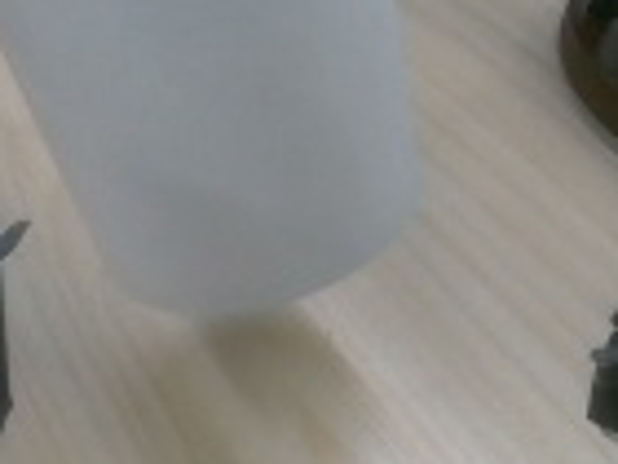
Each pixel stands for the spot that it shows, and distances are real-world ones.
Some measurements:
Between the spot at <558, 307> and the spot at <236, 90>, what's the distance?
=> About 10.6 cm
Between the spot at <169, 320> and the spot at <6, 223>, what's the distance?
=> About 4.3 cm
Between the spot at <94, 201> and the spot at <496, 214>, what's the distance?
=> About 10.7 cm
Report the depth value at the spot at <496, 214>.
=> About 21.6 cm
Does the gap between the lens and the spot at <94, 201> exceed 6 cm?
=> Yes
